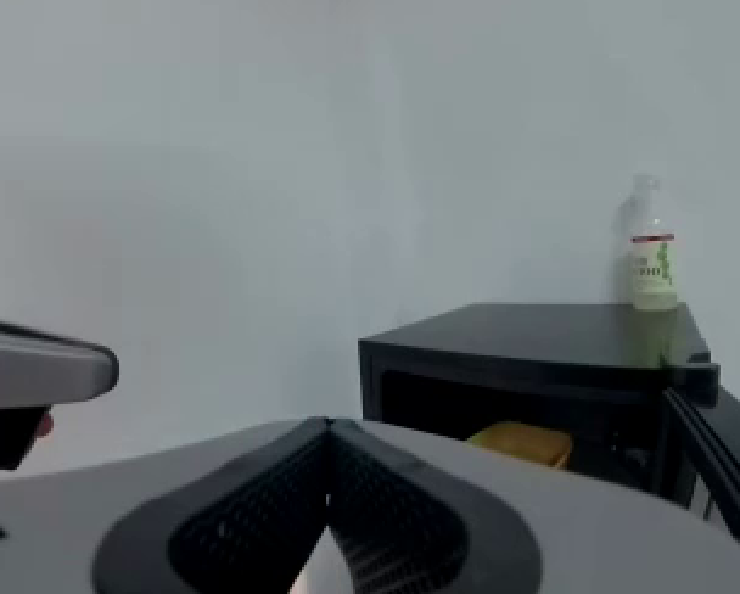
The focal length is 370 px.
### The container at pixel 527,444 to the point at 597,93, how far? Answer in a sentence.
A string stretched from the container at pixel 527,444 to the point at 597,93 would measure 573 mm.

### Tell me the distance from the viewpoint to the container at pixel 527,444. Answer in a sentence.
The distance from the camera to the container at pixel 527,444 is 472 mm.

### Let me know the depth of the point at 373,417. Answer in a sentence.
The depth of the point at 373,417 is 489 mm.

### Camera distance of the point at 597,93? Answer in a sentence.
Relative to the camera, the point at 597,93 sits at a depth of 529 mm.

### Is the point at 546,62 less than 1000 mm away from where the picture was taken? (Y/N)
Y

